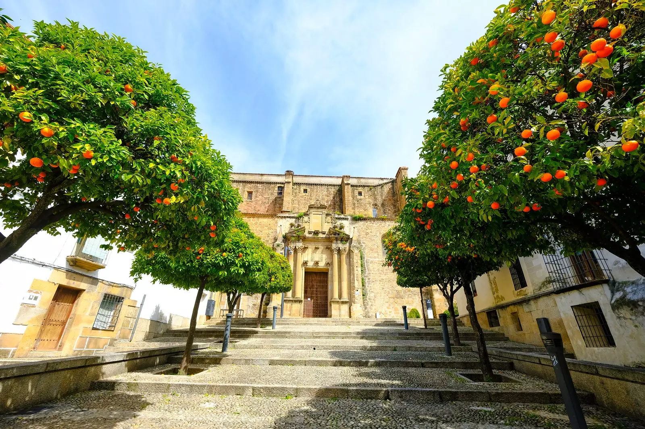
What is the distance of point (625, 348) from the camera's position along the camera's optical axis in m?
5.75

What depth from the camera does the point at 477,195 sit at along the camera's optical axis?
114 inches

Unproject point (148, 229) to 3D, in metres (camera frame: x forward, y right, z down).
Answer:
(4.10, -2.64, 0.23)

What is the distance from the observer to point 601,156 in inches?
82.7

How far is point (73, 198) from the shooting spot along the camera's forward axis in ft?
12.5

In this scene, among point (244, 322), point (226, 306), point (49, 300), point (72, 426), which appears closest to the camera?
point (72, 426)

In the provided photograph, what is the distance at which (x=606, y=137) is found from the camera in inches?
99.1

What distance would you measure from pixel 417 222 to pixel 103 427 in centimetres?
504

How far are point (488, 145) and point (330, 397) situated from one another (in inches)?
180

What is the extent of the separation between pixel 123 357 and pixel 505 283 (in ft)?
39.8

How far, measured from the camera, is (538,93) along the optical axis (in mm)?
2422

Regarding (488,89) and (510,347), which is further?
(510,347)

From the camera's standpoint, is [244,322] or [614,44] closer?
[614,44]

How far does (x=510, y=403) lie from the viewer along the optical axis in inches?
168

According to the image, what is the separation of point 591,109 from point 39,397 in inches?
306

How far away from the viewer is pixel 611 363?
597cm

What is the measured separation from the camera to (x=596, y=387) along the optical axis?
4164 mm

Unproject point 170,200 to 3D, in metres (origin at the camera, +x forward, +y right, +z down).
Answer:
(3.21, -1.81, -0.17)

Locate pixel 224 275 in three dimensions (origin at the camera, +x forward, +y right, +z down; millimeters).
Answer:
(7254, -2639, 1631)

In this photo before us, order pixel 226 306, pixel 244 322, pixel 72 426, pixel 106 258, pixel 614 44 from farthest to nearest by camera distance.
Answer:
pixel 226 306
pixel 244 322
pixel 106 258
pixel 72 426
pixel 614 44

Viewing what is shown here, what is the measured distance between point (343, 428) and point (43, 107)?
4.68 metres

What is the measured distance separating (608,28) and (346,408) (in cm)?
529

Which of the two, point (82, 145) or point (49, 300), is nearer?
point (82, 145)
